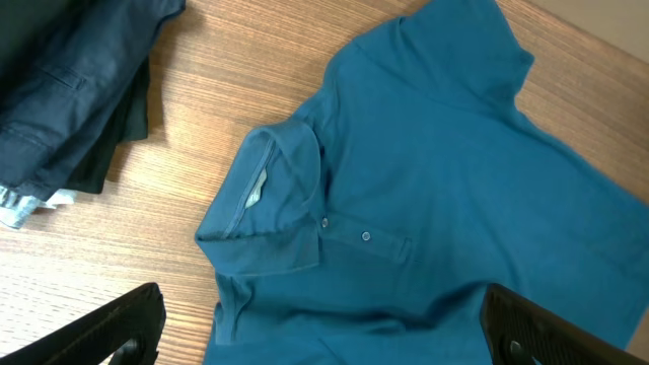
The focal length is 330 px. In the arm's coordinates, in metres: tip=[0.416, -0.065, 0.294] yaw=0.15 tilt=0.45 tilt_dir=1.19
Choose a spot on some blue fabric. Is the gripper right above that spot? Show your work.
Blue fabric: at (464, 206)
Going straight down, the gripper lands at: (262, 193)
Error right in the image ≈ 0.278 m
Error up in the image ≈ -0.021 m
Image right, in the arm's axes = (cos(yaw), sin(yaw)) = (cos(0.15), sin(0.15)) = (0.989, 0.149)
Image up, in the arm's axes = (-sin(yaw), cos(yaw)) = (-0.149, 0.989)
Move = error right * image right + error up * image up = 0.278 * (0.989, 0.149) + (-0.021) * (-0.149, 0.989) = (0.278, 0.021) m
Goal = tip + move = (0.416, -0.065) + (0.278, 0.021) = (0.694, -0.044) m
Distance to move = sqrt(0.278^2 + 0.021^2) = 0.279 m
Lined up (within 0.02 m)? 0.279 >= 0.02, so no
